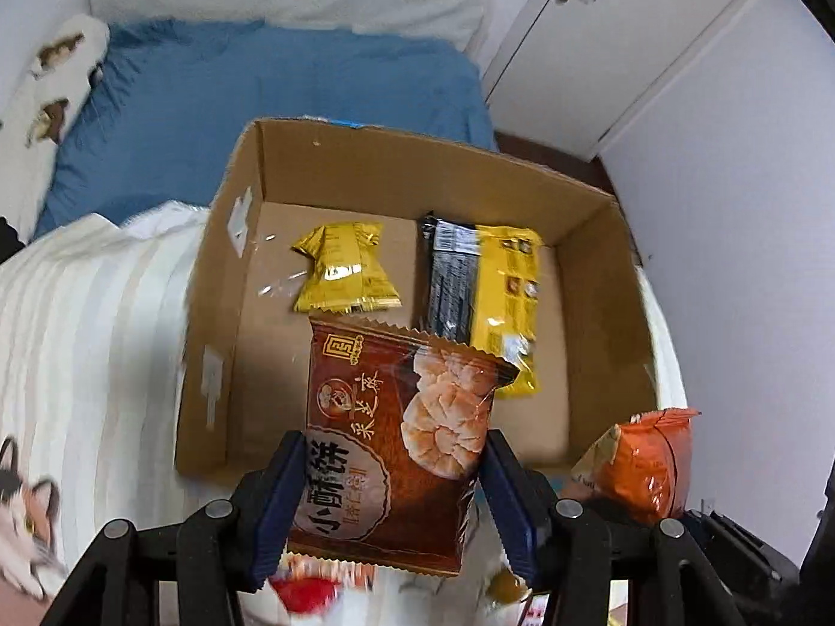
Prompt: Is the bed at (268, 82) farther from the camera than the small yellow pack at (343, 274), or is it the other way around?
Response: bed

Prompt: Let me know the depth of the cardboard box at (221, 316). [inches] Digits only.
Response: 9.8

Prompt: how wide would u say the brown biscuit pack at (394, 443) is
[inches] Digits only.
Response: 2.1

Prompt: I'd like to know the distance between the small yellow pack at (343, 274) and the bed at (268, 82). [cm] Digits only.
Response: 91.2

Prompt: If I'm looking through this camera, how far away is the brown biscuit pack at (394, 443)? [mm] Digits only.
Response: 102

